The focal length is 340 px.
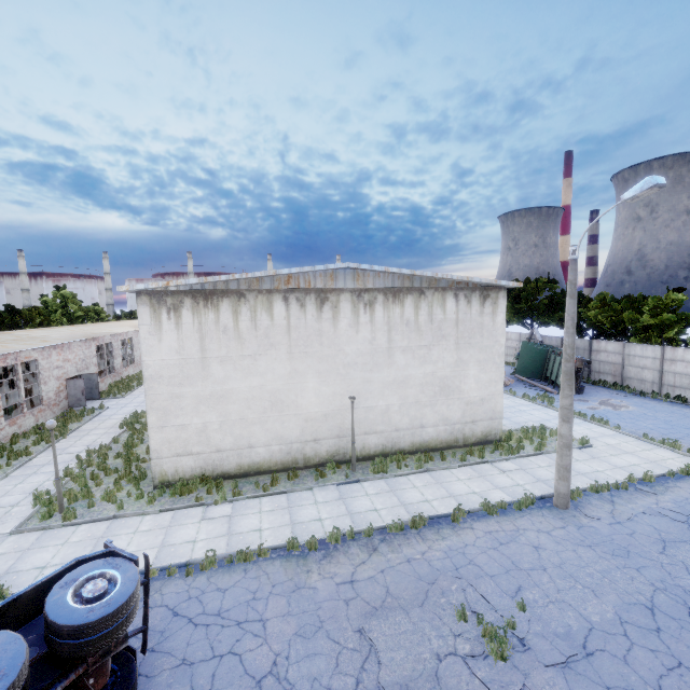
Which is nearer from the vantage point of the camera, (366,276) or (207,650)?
(207,650)

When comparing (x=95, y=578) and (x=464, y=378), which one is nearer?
(x=95, y=578)

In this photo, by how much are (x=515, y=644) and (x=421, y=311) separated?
38.6 ft

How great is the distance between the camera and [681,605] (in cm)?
816

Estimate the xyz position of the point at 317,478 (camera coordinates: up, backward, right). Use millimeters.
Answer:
(-5536, -14344, -1143)

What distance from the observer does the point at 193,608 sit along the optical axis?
8.40 metres

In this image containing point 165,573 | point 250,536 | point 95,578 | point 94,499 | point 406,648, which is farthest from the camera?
point 94,499

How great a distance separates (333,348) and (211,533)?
812 centimetres

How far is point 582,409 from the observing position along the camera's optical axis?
23.0m

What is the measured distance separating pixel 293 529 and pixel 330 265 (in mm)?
9805

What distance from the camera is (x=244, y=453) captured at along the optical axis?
1472 centimetres

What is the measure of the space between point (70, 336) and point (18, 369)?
9041mm

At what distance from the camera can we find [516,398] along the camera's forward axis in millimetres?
26000

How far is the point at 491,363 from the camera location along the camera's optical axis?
17234 mm

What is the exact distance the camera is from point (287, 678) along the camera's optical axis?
6.76m

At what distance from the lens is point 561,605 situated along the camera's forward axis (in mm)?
8242

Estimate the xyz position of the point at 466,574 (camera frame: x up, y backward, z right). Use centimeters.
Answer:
(-615, -926, 325)

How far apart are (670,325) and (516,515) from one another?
24.8m

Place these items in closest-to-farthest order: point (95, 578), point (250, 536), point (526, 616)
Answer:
point (95, 578), point (526, 616), point (250, 536)

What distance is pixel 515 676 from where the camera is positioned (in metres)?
6.68

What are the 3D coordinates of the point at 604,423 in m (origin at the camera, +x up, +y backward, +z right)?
(-4.46, -19.67, 14.78)

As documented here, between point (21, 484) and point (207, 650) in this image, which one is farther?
point (21, 484)

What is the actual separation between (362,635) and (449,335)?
477 inches
